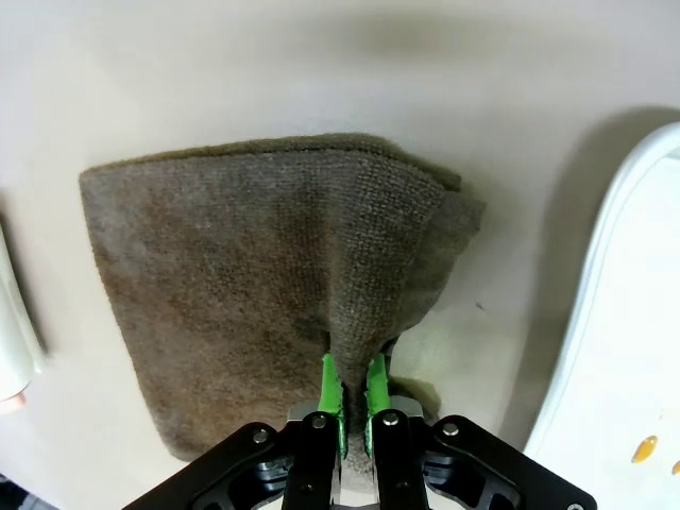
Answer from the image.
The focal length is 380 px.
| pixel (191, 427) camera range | 187 mm |
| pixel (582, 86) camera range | 105 mm |
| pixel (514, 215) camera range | 127 mm |
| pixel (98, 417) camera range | 220 mm |
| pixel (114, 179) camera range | 138 mm |
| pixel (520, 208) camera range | 126 mm |
